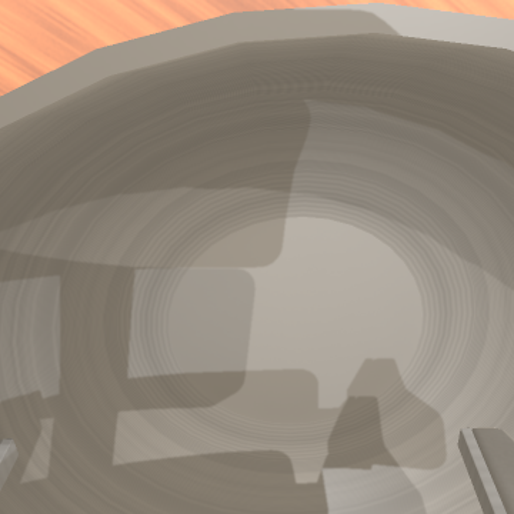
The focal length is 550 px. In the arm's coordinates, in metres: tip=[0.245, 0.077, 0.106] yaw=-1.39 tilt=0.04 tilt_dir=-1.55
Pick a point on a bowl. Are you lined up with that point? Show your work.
Bowl: at (294, 279)
Where the gripper would land: (240, 305)
Error right in the picture ≈ 0.015 m
Error up in the picture ≈ 0.007 m
Picture right, in the arm's axes = (cos(yaw), sin(yaw)) = (cos(-1.39), sin(-1.39)) = (0.180, -0.984)
Picture up, in the arm's axes = (-sin(yaw), cos(yaw)) = (0.984, 0.180)
Move = error right × picture right + error up × picture up = 0.015 × (0.180, -0.984) + 0.007 × (0.984, 0.180) = (0.010, -0.013) m
Goal = tip + move = (0.245, 0.077) + (0.010, -0.013) = (0.255, 0.064) m
Distance to move = √(0.010² + (-0.013)²) = 0.016 m
Lined up (within 0.02 m)? 0.016 < 0.02, so yes
